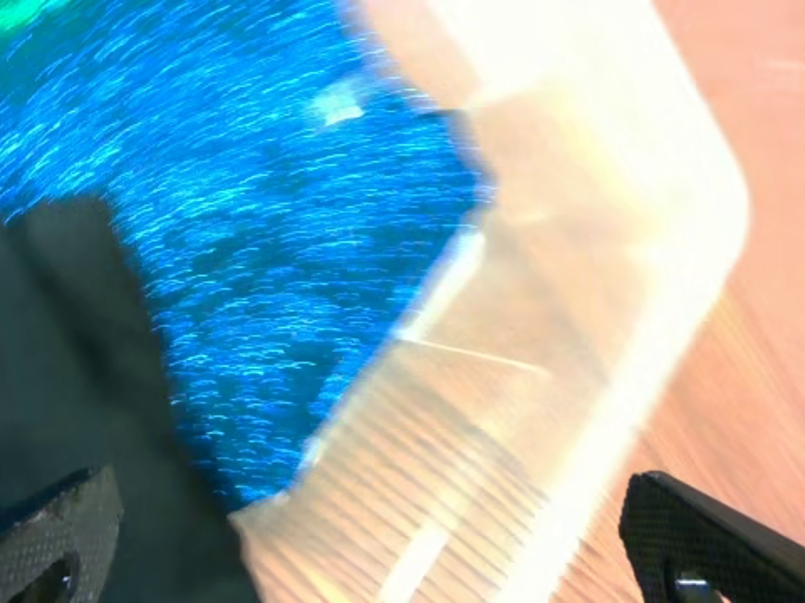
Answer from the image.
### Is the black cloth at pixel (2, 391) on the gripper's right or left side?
left

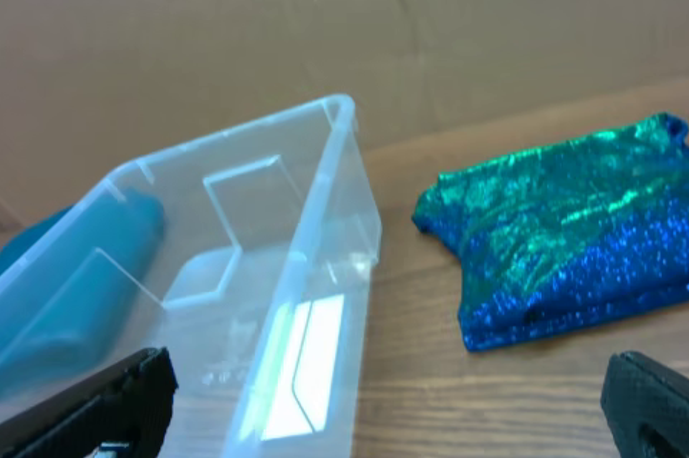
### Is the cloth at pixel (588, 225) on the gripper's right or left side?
right

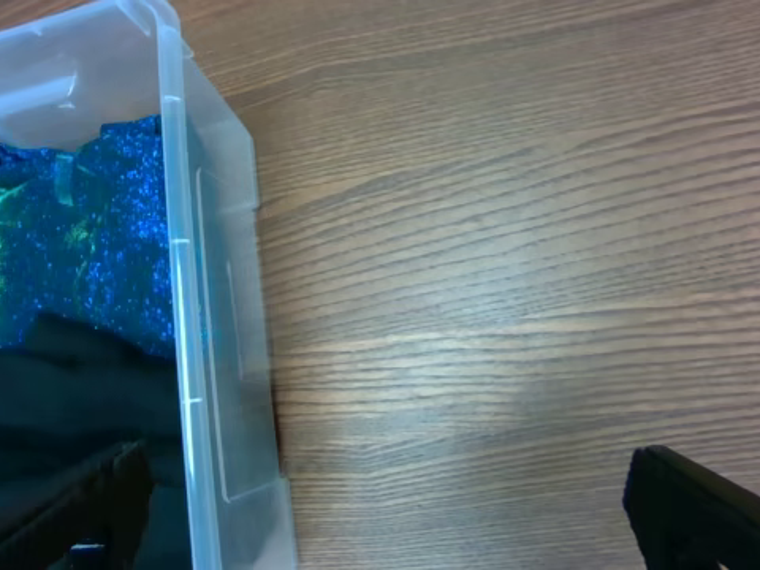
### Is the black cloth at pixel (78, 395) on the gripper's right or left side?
left

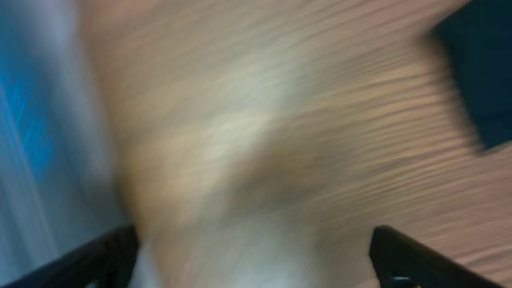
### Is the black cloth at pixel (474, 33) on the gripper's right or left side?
right

